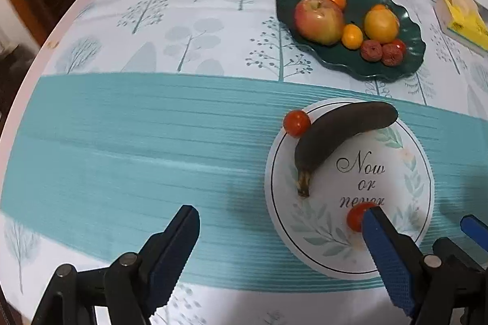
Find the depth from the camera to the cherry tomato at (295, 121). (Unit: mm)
~248 millimeters

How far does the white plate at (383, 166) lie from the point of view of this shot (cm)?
~26.6 centimeters

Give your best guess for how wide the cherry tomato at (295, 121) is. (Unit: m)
~0.027 meters

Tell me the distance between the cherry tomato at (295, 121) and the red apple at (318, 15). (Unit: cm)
~13.8 centimeters

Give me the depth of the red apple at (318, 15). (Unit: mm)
~269 millimeters

